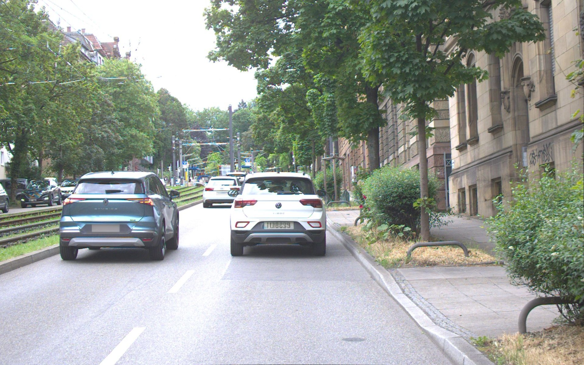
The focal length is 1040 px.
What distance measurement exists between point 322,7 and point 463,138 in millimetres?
10162

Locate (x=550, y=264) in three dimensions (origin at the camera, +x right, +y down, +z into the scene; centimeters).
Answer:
(163, 53, 653)

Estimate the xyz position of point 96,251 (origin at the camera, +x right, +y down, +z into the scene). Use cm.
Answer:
(-314, 117, 1693)

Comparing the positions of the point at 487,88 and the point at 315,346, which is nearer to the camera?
the point at 315,346

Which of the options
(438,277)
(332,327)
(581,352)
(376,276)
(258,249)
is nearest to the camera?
(581,352)

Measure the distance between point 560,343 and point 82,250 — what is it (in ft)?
34.7

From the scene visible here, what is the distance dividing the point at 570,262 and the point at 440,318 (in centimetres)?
474

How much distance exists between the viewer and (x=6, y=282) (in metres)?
14.9

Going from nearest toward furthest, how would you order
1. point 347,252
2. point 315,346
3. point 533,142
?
point 315,346
point 347,252
point 533,142

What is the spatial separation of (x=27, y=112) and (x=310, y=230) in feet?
154

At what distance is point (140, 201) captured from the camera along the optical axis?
1706 cm

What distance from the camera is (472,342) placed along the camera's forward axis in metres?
8.71

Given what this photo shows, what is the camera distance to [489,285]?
13172 mm

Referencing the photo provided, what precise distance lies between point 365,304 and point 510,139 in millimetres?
12597

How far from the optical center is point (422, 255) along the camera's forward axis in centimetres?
1537

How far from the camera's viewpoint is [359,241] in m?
21.3

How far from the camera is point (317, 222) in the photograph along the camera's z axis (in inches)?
714

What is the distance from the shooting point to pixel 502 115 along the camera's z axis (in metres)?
24.9

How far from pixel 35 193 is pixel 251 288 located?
168ft

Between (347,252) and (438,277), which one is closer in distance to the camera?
(438,277)

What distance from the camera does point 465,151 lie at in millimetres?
29995

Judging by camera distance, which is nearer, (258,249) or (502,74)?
(258,249)

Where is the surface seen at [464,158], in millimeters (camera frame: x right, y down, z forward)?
(5080, -589, 30424)
